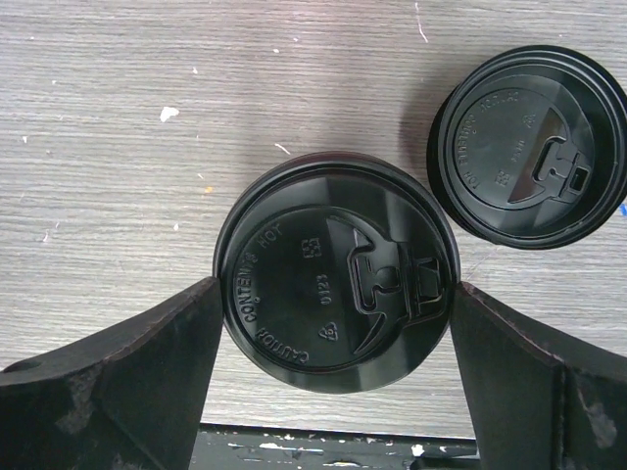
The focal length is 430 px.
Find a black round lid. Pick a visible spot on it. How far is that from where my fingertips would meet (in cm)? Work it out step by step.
Where the fingertips would meet: at (335, 291), depth ≈ 14.9 cm
Black round lid: at (531, 147), depth ≈ 20.3 cm
Ahead = object depth - fingertip depth = 20.3 - 14.9 = 5.4 cm
Right of the fingertips ≈ 9.4 cm
Down from the fingertips ≈ -6.3 cm
Total distance = √(ahead² + right² + down²) = √(5.4² + 9.4² + (-6.3)²) = 12.5 cm
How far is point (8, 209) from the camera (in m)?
0.242
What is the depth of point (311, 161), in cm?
14.2
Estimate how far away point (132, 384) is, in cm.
8.6
